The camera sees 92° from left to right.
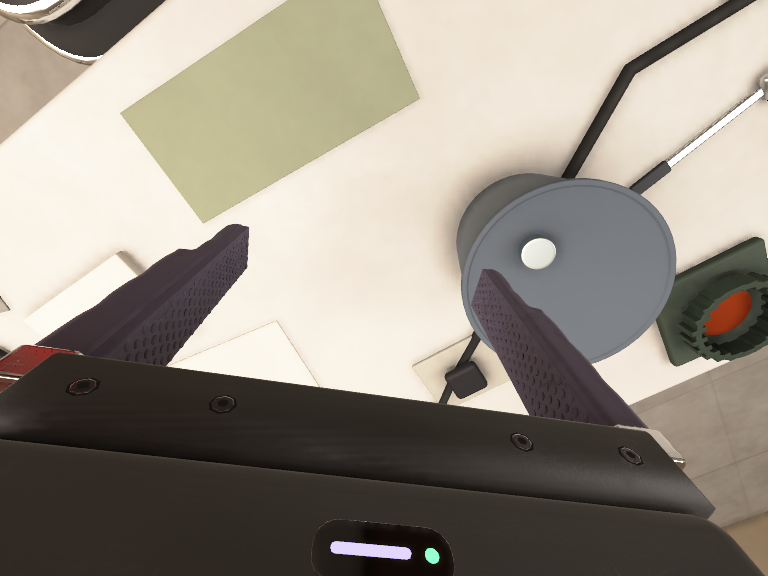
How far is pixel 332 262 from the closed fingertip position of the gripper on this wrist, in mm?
358

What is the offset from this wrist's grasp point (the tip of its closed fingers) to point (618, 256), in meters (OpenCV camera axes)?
(0.237, -0.019, 0.152)

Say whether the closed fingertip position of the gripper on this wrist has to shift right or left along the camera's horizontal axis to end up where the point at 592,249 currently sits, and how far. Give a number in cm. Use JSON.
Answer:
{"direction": "right", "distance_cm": 21.2}

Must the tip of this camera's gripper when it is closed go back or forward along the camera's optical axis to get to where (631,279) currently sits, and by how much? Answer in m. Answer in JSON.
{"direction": "forward", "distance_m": 0.159}

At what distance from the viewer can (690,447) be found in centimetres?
179.7

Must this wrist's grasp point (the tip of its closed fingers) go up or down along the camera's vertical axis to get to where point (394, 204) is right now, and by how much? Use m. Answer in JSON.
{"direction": "up", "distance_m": 0.106}

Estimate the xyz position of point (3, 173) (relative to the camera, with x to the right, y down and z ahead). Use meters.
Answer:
(-0.503, -0.151, 0.492)

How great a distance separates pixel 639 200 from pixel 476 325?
18.9 cm

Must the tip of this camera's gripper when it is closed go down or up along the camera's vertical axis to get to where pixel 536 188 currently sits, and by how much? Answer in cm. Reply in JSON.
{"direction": "up", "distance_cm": 8.0}

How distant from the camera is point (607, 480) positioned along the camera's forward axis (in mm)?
70

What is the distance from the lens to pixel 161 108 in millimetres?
463

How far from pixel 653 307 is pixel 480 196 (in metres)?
0.235

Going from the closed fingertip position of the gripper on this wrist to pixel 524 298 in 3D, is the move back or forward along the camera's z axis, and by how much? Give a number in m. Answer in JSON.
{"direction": "forward", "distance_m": 0.177}

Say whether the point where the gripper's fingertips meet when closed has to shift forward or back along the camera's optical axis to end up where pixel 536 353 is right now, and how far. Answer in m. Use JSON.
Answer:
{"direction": "back", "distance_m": 0.069}

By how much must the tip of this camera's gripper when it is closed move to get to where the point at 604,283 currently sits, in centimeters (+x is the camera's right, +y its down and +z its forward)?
(23.0, 0.7, 16.3)

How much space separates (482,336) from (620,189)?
0.190 m

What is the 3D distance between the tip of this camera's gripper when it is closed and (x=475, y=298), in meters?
0.065

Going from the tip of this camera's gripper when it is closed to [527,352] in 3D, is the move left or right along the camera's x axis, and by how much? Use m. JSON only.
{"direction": "right", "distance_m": 0.066}

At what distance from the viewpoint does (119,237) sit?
532 mm

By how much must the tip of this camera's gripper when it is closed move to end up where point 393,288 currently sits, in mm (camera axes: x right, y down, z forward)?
(25, 12, 371)
